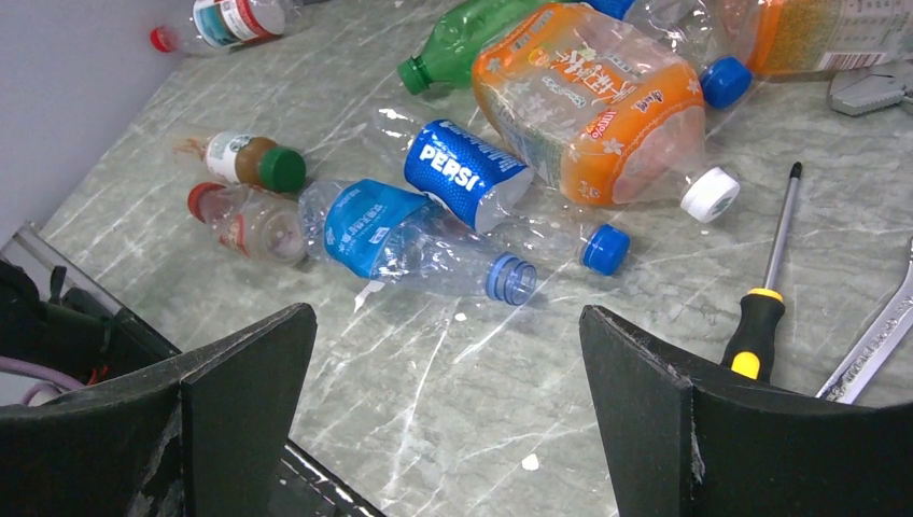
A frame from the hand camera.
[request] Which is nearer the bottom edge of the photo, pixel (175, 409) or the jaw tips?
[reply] pixel (175, 409)
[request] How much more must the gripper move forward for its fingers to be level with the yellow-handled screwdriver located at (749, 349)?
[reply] 3.8 centimeters
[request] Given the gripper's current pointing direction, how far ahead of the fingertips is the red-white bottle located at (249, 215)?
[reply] 17.9 centimeters
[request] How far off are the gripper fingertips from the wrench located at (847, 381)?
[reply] 22.6 centimeters
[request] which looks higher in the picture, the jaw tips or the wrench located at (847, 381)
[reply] the jaw tips
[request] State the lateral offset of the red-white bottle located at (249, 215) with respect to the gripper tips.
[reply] 16.6 centimeters to the left
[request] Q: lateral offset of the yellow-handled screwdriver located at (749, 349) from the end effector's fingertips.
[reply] 15.5 centimeters to the right
